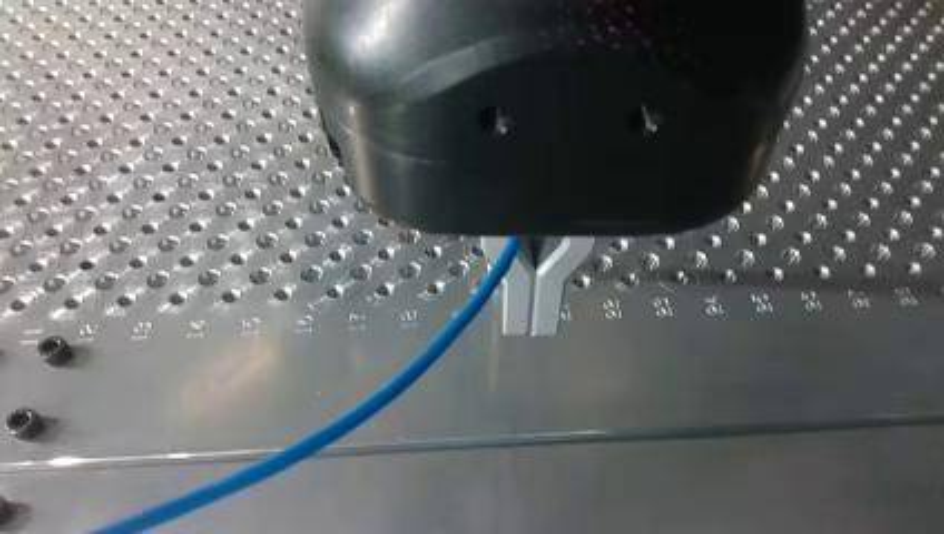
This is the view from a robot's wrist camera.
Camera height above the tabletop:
207 mm
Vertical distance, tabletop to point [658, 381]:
0 mm
